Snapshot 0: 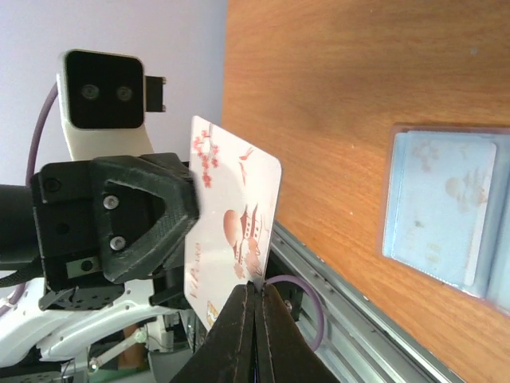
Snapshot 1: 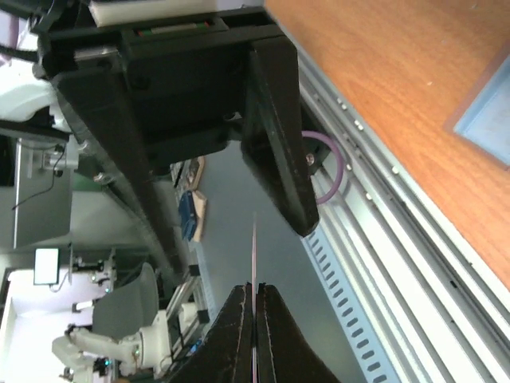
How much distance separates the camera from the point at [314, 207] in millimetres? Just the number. 125
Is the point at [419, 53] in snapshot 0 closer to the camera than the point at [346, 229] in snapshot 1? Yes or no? Yes.
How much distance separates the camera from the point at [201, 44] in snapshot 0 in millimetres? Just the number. 606
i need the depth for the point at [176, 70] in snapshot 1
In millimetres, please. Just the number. 129
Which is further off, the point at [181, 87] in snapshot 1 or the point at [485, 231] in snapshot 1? point at [485, 231] in snapshot 1
